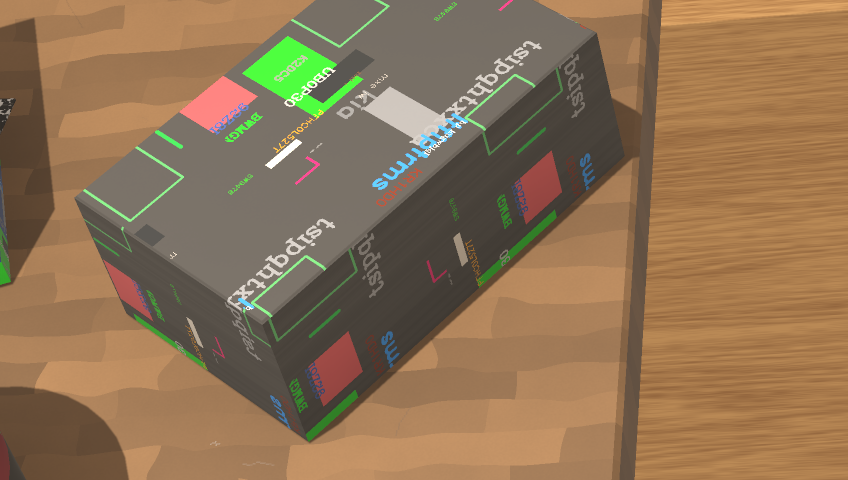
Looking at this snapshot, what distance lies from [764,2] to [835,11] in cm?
5.6

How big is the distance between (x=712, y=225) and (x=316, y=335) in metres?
1.067

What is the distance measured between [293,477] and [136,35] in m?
0.235

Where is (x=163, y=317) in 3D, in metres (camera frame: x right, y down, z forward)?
(-0.087, 0.026, 0.876)

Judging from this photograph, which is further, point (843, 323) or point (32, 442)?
point (843, 323)

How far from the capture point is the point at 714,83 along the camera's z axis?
6.437ft

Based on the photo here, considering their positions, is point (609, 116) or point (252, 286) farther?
point (609, 116)

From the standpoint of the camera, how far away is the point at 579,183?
0.892m

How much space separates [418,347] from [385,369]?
1.4 cm

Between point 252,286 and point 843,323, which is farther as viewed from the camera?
point 843,323

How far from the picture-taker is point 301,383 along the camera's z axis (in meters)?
0.832

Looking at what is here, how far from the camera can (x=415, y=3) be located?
0.890 meters

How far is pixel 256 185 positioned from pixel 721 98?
3.741ft

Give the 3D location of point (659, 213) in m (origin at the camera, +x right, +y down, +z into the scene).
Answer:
(0.169, -0.019, 1.885)

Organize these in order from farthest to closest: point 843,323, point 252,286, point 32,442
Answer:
point 843,323 → point 32,442 → point 252,286

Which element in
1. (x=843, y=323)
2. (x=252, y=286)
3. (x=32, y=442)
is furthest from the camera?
(x=843, y=323)

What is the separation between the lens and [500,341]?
86.0cm

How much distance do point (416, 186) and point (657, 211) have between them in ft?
3.508

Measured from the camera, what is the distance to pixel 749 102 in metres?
1.941

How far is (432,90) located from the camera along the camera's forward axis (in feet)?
2.819

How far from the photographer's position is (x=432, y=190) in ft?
2.745

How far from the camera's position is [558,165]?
2.884 feet

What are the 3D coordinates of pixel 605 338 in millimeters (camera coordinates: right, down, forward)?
(59, 32, 852)
